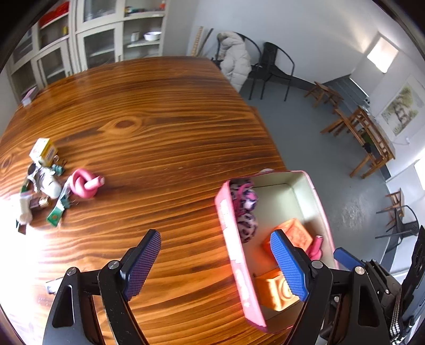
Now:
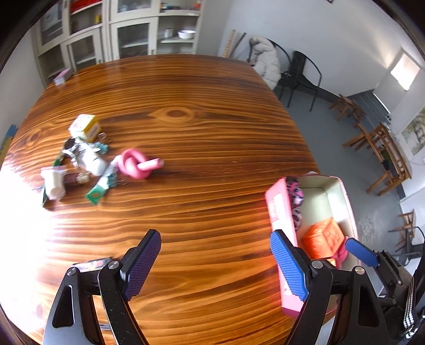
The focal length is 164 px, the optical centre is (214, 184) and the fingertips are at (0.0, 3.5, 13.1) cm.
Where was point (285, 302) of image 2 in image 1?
[247, 314]
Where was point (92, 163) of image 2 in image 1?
[48, 187]
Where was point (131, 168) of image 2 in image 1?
[79, 189]
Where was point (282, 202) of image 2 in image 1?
[227, 208]
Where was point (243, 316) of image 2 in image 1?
[203, 327]
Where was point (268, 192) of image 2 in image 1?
[217, 196]
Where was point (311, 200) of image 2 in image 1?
[274, 199]
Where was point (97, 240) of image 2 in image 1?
[60, 259]
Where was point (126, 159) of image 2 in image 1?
[75, 179]
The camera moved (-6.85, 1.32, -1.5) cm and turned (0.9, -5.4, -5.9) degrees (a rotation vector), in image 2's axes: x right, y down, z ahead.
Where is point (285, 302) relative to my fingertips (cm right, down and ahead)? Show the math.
Match in image 1: (247, 314)
Lens distortion: too large to triangulate
Depth by eye ≈ 19.4 cm
Right of the camera ≈ 11.6 cm
Down from the camera ≈ 19.2 cm
Offset = (right, down, depth) − fingertips = (11.6, 19.2, 19.4) − (0.0, 3.5, 13.1) = (11.6, 15.7, 6.3) cm
Between the fingers? no
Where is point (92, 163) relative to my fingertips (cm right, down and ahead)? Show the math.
Match in image 1: (48, 187)
Lens distortion: too large to triangulate
Depth by eye ≈ 21.4 cm
Right of the camera ≈ -20.4 cm
Down from the camera ≈ -3.5 cm
Offset = (right, down, depth) − fingertips = (-20.4, -3.5, 21.4) − (0.0, 3.5, 13.1) = (-20.4, -7.0, 8.3) cm
Between the fingers? no
